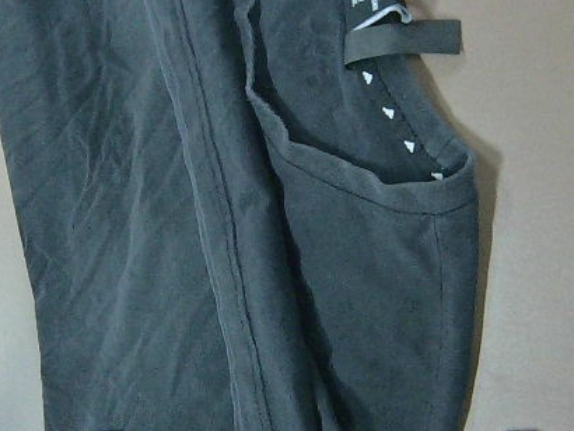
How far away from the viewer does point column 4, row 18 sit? about 513 millimeters
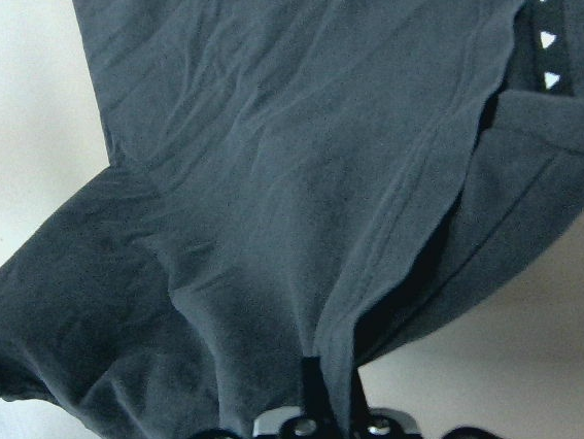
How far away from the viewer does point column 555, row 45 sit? about 176 millimeters
